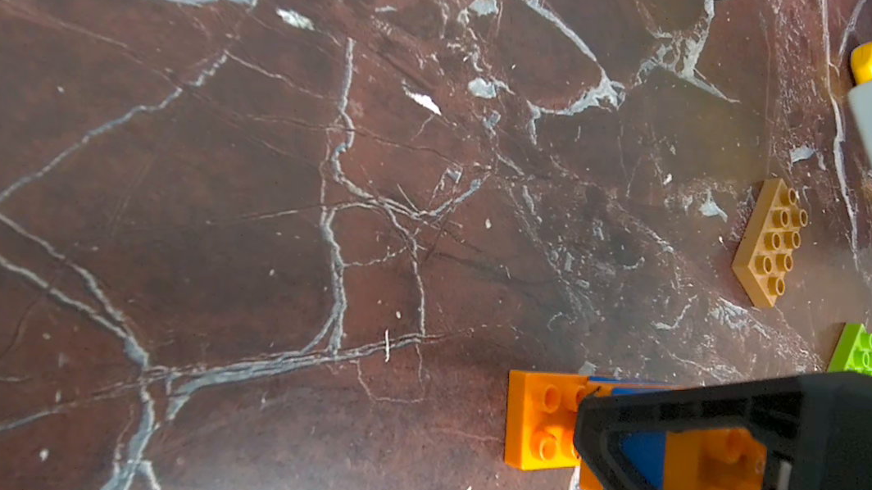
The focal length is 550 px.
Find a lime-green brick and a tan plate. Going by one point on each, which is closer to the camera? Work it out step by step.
Lime-green brick: at (856, 350), depth: about 35.3 cm
Tan plate: at (771, 245), depth: about 29.4 cm
Compare the depths: 29.4 < 35.3
Closer to the camera: tan plate
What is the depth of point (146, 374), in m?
0.139
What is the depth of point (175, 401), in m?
0.143
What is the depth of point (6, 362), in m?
0.124
